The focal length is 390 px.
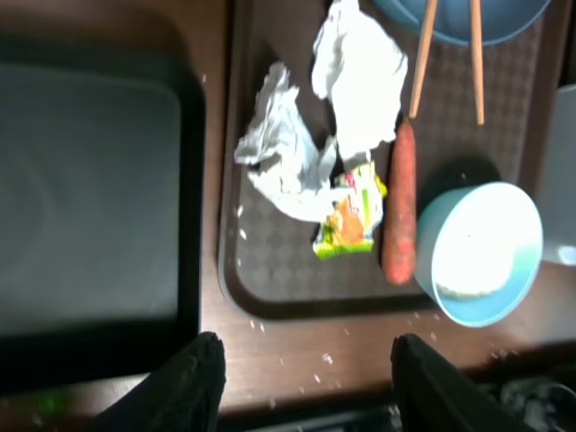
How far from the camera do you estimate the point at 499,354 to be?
0.402m

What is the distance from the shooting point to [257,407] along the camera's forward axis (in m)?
0.311

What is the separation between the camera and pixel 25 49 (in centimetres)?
22.1

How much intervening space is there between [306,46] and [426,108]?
0.377 feet

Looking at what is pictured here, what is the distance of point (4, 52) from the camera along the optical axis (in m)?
0.218

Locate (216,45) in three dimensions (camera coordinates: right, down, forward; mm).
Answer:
(-46, -111, 255)

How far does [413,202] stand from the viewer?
302 millimetres

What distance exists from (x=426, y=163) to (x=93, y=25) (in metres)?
0.259

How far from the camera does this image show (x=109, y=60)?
0.236m

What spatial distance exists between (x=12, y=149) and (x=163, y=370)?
21.2 cm

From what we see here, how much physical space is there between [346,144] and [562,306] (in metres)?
0.347

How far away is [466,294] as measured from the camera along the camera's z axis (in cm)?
34.7

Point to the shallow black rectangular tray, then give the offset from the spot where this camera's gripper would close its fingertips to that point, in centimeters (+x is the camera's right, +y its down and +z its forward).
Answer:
(52,205), offset (-14.4, -4.0, 14.2)

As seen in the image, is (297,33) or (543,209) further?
(543,209)

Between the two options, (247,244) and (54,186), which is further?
(247,244)

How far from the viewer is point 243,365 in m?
0.300

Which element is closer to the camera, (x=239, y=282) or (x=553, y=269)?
(x=239, y=282)

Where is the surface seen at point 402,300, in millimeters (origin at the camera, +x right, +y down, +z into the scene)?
(102, 75, 340)
